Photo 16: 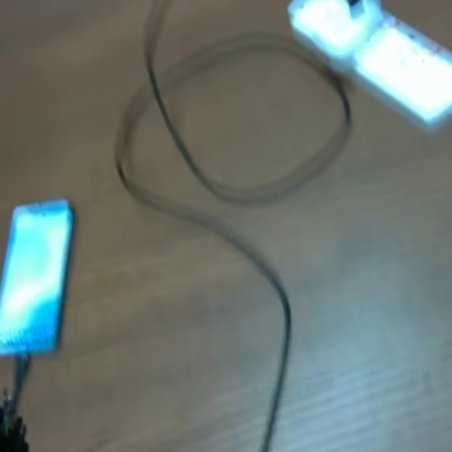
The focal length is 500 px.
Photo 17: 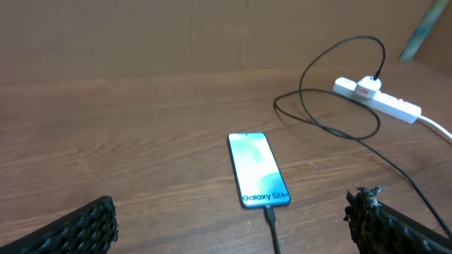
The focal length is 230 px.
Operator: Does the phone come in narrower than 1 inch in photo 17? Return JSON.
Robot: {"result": false}
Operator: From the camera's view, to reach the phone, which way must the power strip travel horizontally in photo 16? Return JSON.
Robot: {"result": "left"}
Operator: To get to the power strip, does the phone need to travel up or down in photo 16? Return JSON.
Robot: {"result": "up"}
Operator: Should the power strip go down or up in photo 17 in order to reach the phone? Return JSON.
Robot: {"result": "down"}
